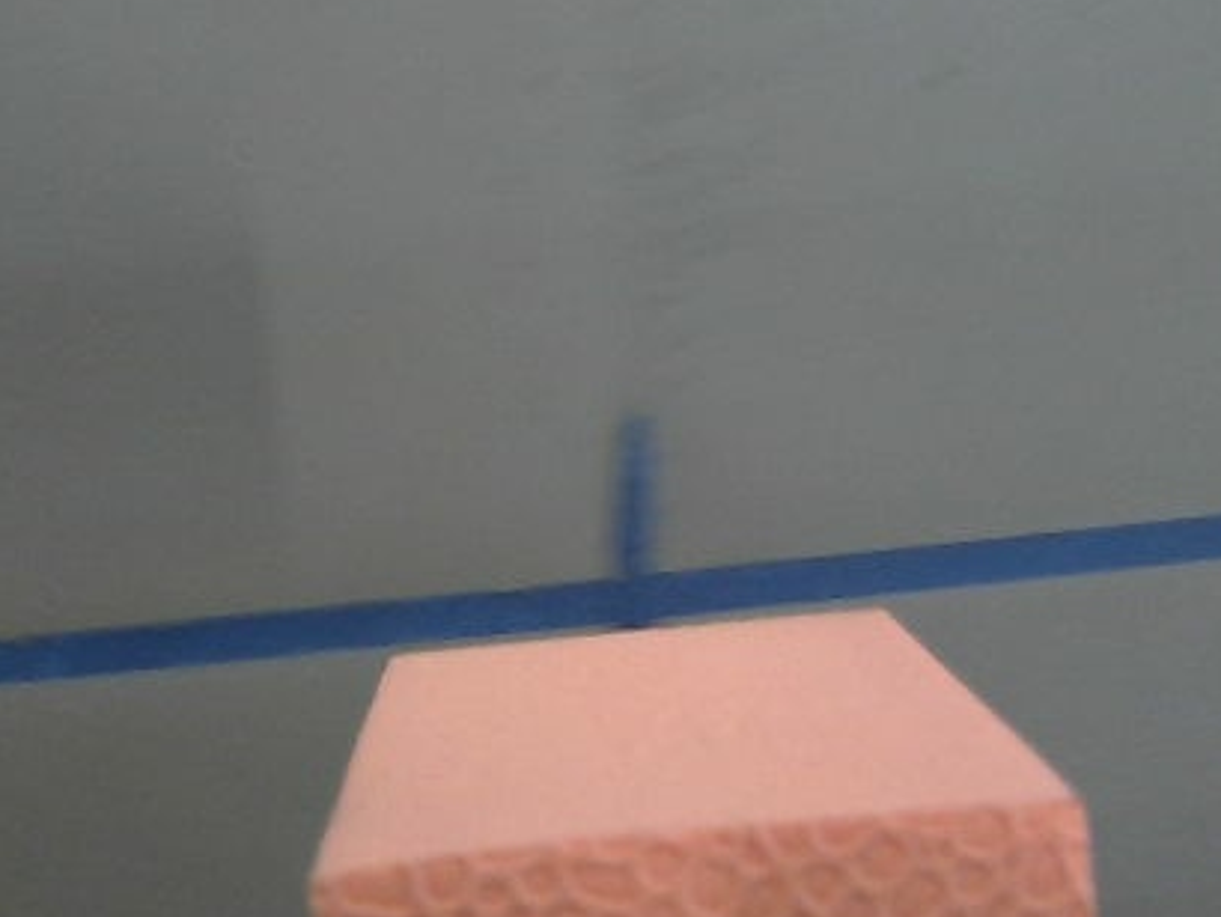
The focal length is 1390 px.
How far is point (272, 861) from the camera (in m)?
0.287
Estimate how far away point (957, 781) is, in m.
0.126
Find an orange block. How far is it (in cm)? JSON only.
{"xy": [781, 867], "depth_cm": 11.9}
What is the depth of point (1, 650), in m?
0.285
